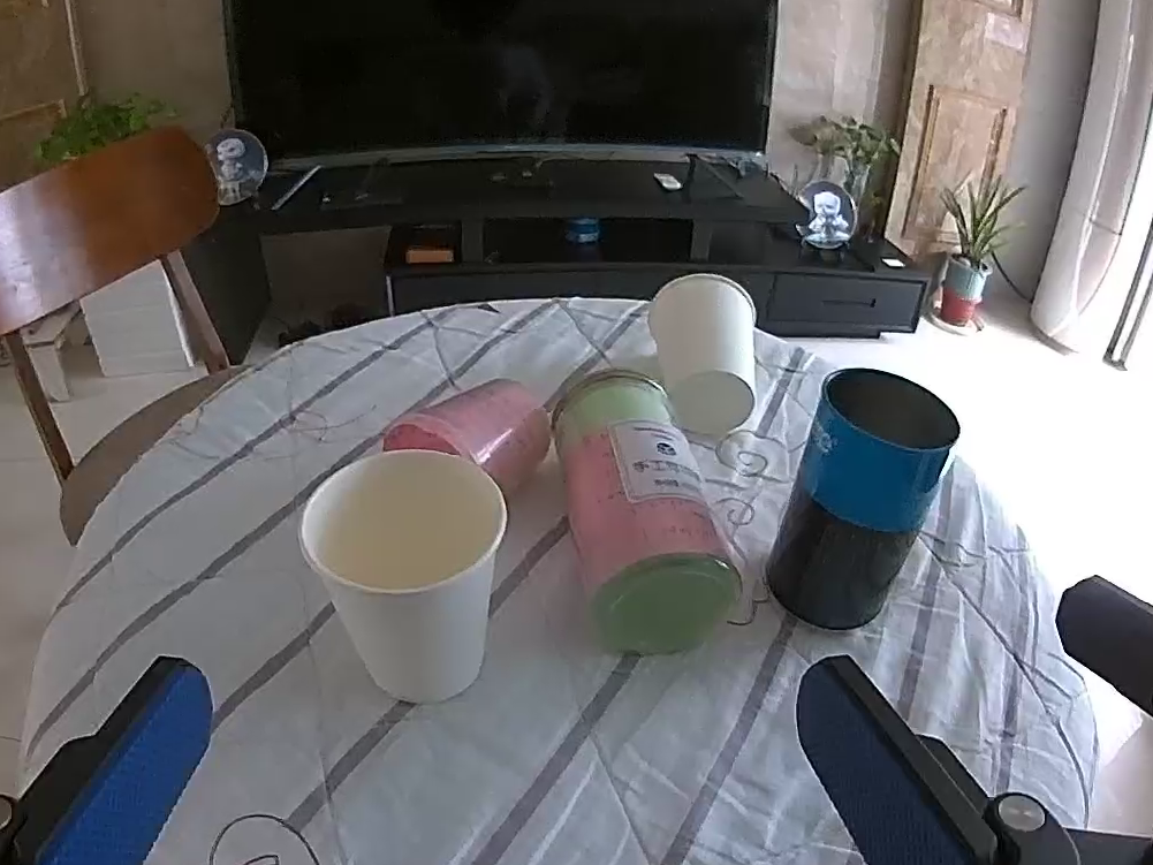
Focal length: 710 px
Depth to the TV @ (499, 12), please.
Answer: 152.1 cm
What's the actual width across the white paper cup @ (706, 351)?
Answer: 6.2 cm
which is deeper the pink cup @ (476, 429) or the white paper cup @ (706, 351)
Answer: The white paper cup
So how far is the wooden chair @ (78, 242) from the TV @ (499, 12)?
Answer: 122.4 cm
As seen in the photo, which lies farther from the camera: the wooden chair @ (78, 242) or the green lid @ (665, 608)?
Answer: The wooden chair
